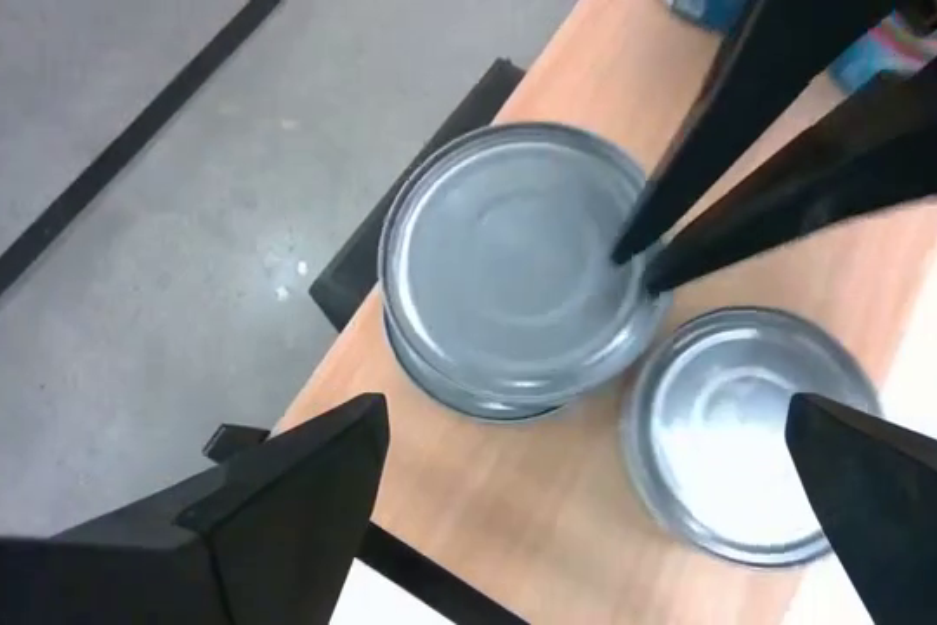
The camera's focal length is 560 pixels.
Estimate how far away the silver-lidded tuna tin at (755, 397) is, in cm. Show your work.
Real span ≈ 7.7 cm
Edge pixels: (701, 545), (786, 314)
Apparent span = sqrt((786 - 701)^2 + (545 - 314)^2) = 246 px
Depth = focal length * real span / apparent span = 560 * 7.7 / 246 = 17.5 cm
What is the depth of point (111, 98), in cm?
137.3
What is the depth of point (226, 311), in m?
1.230
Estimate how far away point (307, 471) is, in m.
0.077
